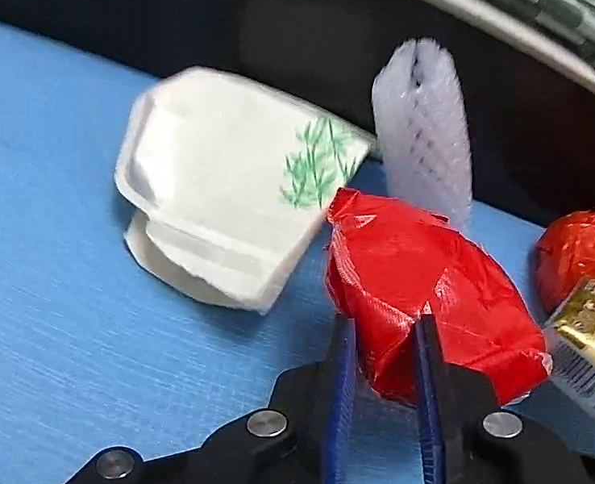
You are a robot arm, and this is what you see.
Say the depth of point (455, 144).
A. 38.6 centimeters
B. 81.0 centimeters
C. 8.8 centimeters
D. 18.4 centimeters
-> D. 18.4 centimeters
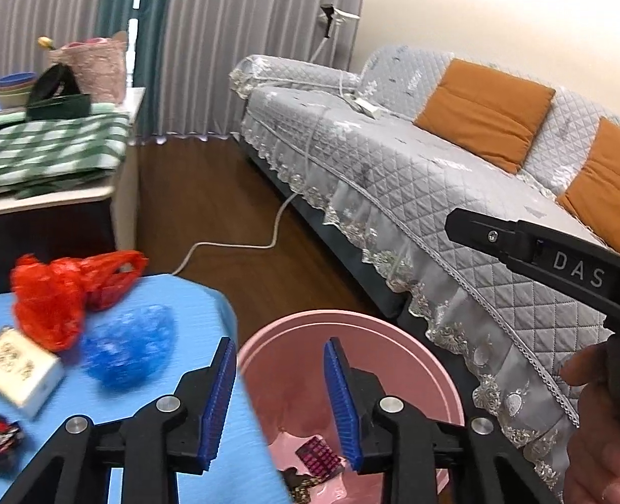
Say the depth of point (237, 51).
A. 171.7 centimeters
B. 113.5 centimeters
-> A. 171.7 centimeters
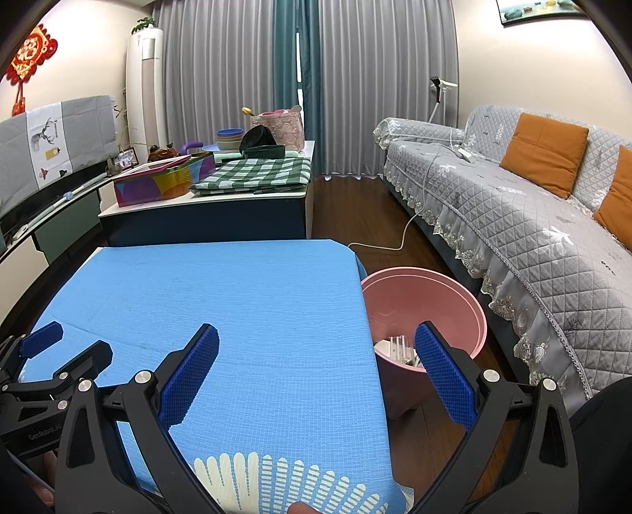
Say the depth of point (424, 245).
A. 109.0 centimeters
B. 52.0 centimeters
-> A. 109.0 centimeters
